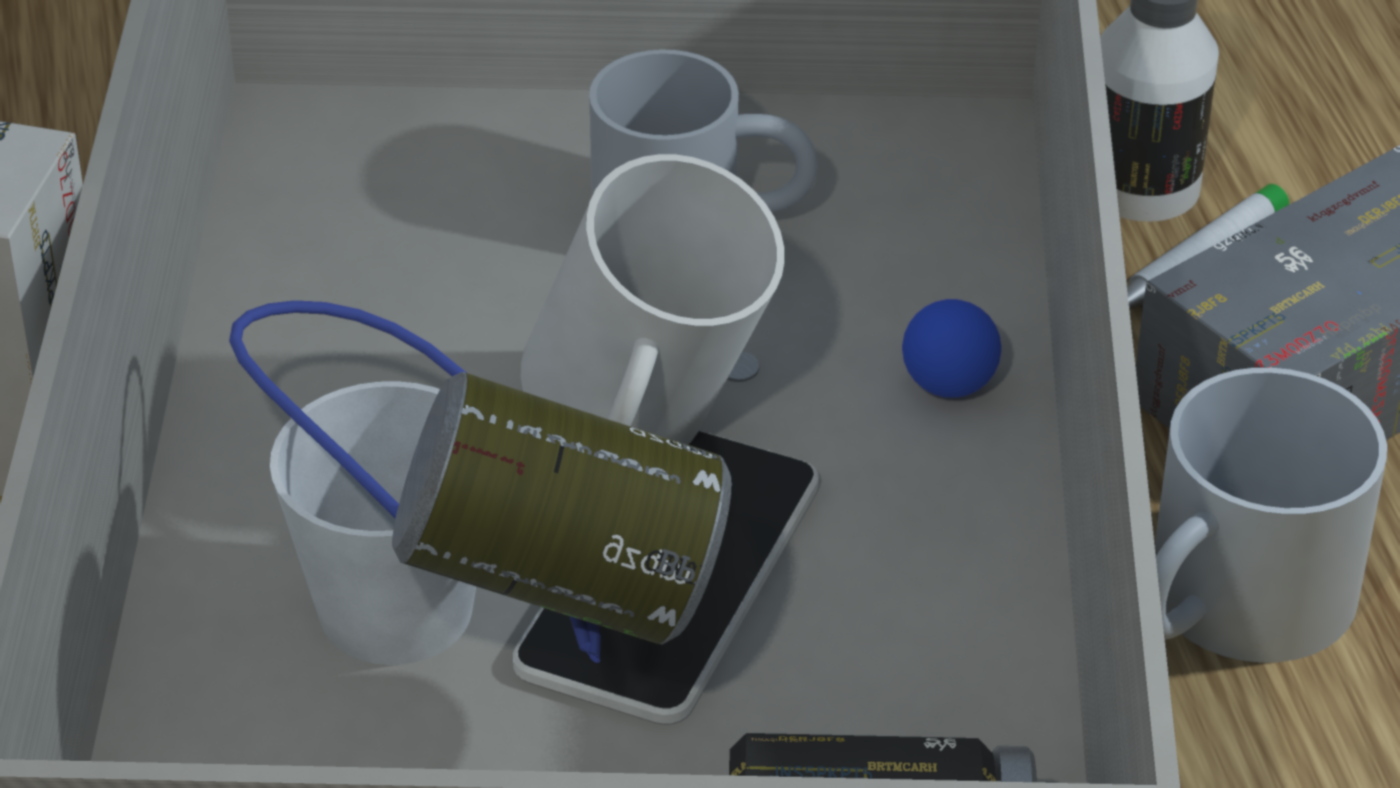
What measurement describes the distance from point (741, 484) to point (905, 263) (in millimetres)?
173

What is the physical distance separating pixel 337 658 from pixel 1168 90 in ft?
1.507

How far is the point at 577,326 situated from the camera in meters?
1.356

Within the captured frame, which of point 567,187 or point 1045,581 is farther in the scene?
point 567,187

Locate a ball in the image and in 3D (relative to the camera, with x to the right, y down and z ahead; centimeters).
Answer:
(951, 348), at (10.7, -1.9, 143.4)

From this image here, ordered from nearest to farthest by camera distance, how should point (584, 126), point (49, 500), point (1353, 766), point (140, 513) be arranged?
point (49, 500), point (1353, 766), point (140, 513), point (584, 126)

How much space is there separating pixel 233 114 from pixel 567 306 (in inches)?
12.57

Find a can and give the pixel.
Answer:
[562, 509]

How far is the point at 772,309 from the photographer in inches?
59.32

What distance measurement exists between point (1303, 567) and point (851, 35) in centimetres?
40.6

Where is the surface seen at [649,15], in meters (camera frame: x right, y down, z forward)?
(-0.024, -0.180, 1.597)

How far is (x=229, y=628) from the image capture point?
135.8 cm

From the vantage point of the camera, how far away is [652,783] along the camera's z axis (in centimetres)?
107.7

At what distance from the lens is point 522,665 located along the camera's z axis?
4.374ft

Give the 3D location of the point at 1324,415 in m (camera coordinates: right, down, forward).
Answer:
(0.252, 0.009, 1.360)

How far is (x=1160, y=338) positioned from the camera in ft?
4.692

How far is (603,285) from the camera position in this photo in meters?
1.327

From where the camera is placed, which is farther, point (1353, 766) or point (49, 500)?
point (1353, 766)

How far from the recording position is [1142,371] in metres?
1.451
